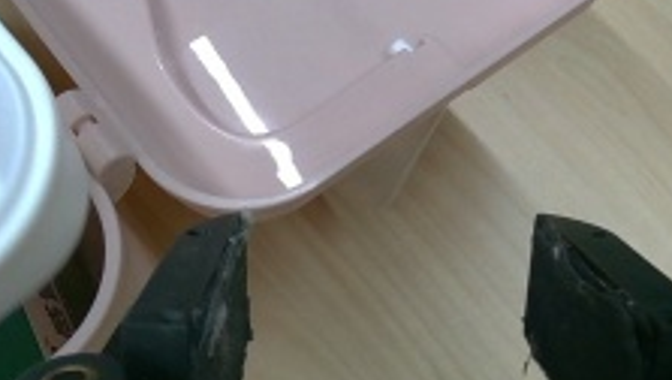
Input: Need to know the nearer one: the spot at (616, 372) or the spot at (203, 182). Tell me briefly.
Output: The spot at (616, 372), by the look of it.
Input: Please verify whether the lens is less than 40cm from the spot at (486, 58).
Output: Yes.
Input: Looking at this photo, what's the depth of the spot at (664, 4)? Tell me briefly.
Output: Roughly 29.8cm.
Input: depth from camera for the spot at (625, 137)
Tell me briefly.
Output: 27.6cm or so.
